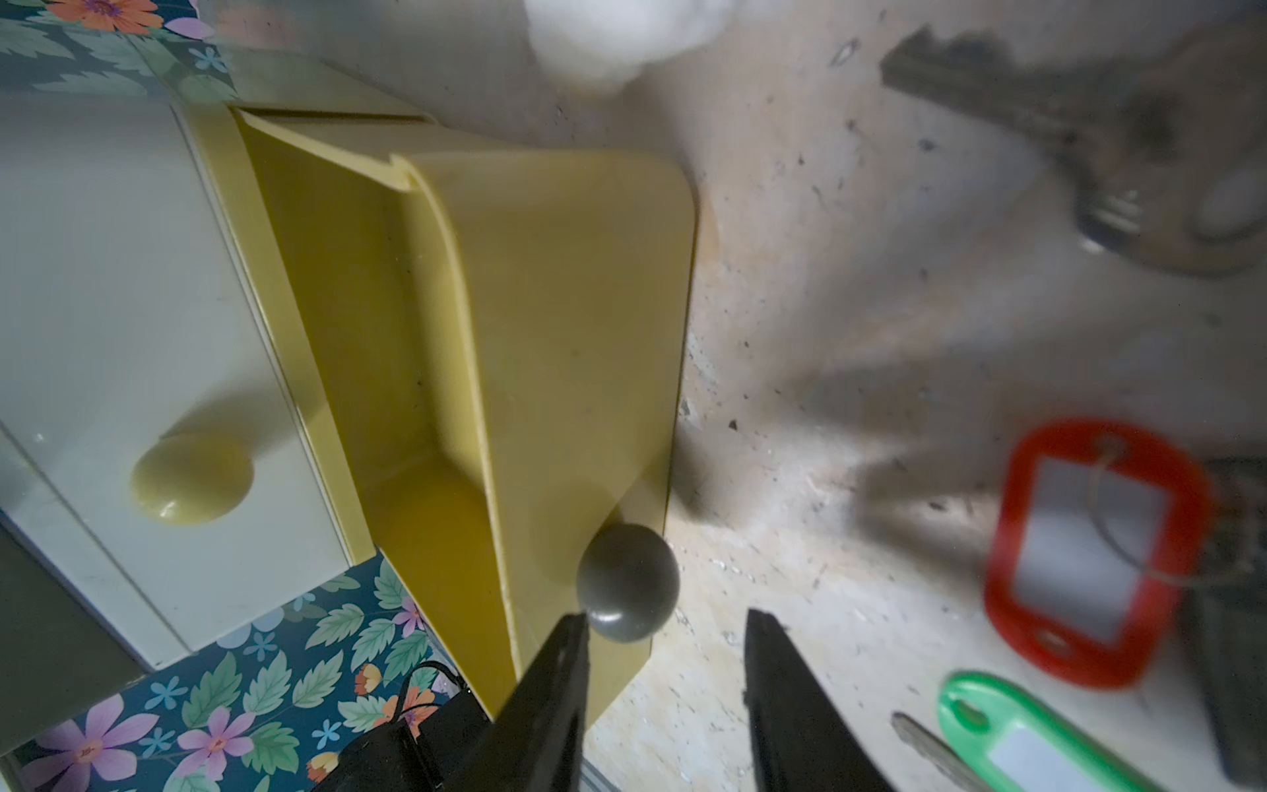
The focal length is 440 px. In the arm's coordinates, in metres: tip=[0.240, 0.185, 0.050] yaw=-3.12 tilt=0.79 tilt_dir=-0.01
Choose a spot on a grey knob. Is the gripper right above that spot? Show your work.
Grey knob: pixel (627, 575)
Where the gripper would land: (766, 533)
Gap right in the image ≈ -0.017 m
Gap up in the image ≈ -0.001 m
Image right, in the arm's axes = (cos(yaw), sin(yaw)) = (cos(-3.12), sin(-3.12)) = (-1.000, -0.022)
Image up, in the arm's axes = (-sin(yaw), cos(yaw)) = (0.022, -1.000)
Move = gap right * image right + gap up * image up = -0.017 * (-1.000, -0.022) + (-0.001) * (0.022, -1.000) = (0.017, 0.001) m
Target = tip + move = (0.240, 0.185) + (0.017, 0.001) = (0.257, 0.186) m
Length of the move = sqrt(0.017^2 + 0.001^2) = 0.017 m
Lined up (within 0.02 m)? 0.017 < 0.02, so yes
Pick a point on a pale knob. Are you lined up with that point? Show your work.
Pale knob: pixel (195, 474)
Where the gripper would land: (766, 533)
Gap right in the image ≈ -0.143 m
Gap up in the image ≈ 0.001 m
Image right, in the arm's axes = (cos(yaw), sin(yaw)) = (cos(-3.12), sin(-3.12)) = (-1.000, -0.022)
Image up, in the arm's axes = (-sin(yaw), cos(yaw)) = (0.022, -1.000)
Move = gap right * image right + gap up * image up = -0.143 * (-1.000, -0.022) + 0.001 * (0.022, -1.000) = (0.143, 0.002) m
Target = tip + move = (0.240, 0.185) + (0.143, 0.002) = (0.383, 0.187) m
Length of the move = sqrt(0.143^2 + 0.002^2) = 0.143 m
Lined up (within 0.02 m)? 0.143 >= 0.02, so no
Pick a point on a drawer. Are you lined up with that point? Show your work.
Drawer: pixel (134, 350)
Where the gripper would land: (766, 533)
Gap right in the image ≈ -0.153 m
Gap up in the image ≈ 0.038 m
Image right, in the arm's axes = (cos(yaw), sin(yaw)) = (cos(-3.12), sin(-3.12)) = (-1.000, -0.022)
Image up, in the arm's axes = (-sin(yaw), cos(yaw)) = (0.022, -1.000)
Move = gap right * image right + gap up * image up = -0.153 * (-1.000, -0.022) + 0.038 * (0.022, -1.000) = (0.154, -0.035) m
Target = tip + move = (0.240, 0.185) + (0.154, -0.035) = (0.394, 0.150) m
Length of the move = sqrt(0.154^2 + (-0.035)^2) = 0.158 m
Lined up (within 0.02 m)? 0.158 >= 0.02, so no
